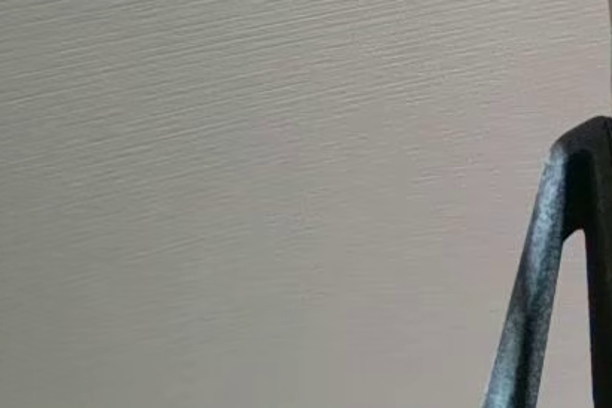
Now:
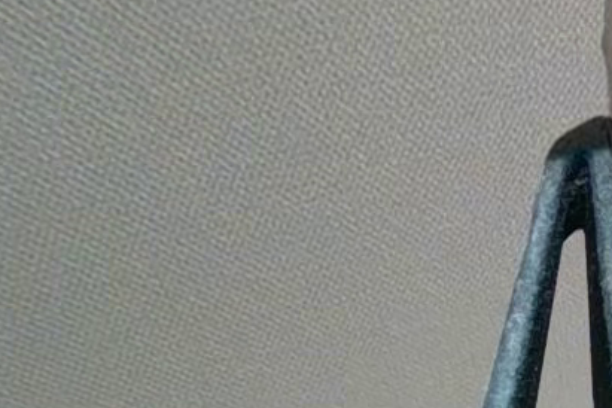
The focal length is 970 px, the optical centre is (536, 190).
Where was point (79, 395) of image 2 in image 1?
[191, 249]
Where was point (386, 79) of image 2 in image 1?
out of view
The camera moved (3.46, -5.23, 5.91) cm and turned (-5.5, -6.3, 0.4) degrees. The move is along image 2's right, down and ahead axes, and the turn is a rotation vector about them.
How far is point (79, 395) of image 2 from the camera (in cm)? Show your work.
In image 1: (191, 249)
Lens distortion: small
Without the rotation = (191, 249) rotated by (5.5, 6.3, -0.4) degrees = (308, 157)
Parallax in y = 157 − 395 = -238 px
Pixels from centre = 157 − 190 = -33 px
Depth = (focal length × move down − pixels from centre × move ahead) / parallax = (970 × (-5.23) − (-33) × 5.91) / (-238) = (-5073.1 − (-195.03)) / (-238) = -4878.07 / (-238) = 20.5 cm
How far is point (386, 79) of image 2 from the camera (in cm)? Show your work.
In image 1: out of view, so can't triangulate
Depth by eye ≈ 18.8 cm
